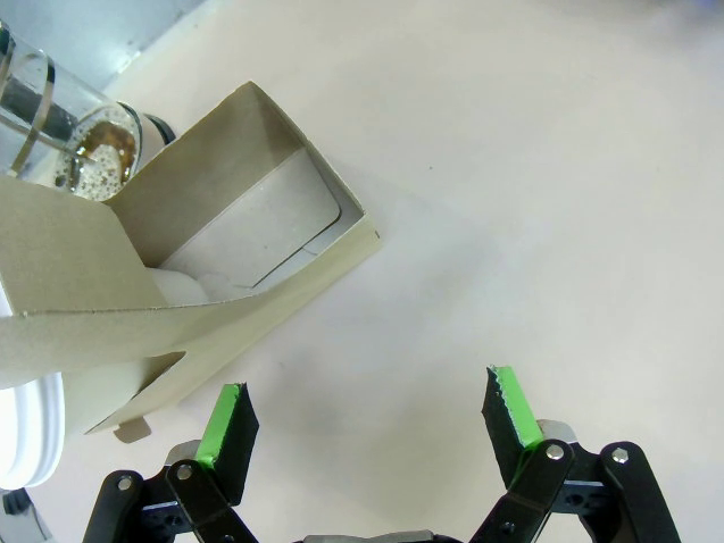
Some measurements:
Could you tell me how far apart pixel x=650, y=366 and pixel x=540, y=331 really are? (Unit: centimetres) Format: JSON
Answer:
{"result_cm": 8.4}
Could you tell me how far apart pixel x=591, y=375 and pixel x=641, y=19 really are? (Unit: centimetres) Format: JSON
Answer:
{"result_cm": 28.1}
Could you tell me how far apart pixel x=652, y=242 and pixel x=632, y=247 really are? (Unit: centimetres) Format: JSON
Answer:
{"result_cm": 1.7}
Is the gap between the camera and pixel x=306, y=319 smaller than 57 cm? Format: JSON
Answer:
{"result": true}
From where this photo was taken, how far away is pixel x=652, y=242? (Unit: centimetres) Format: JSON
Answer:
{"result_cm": 22.1}
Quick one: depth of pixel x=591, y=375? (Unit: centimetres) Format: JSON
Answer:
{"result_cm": 22.1}
